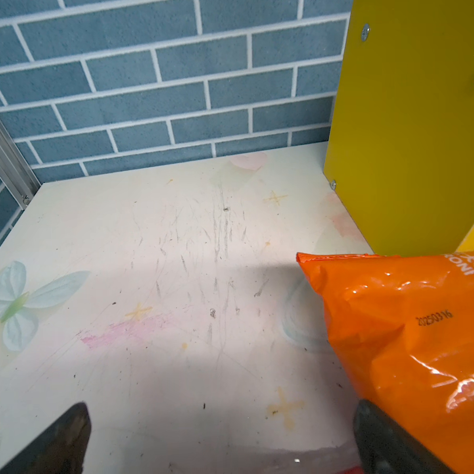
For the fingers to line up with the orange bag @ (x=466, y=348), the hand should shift four inches to the right.
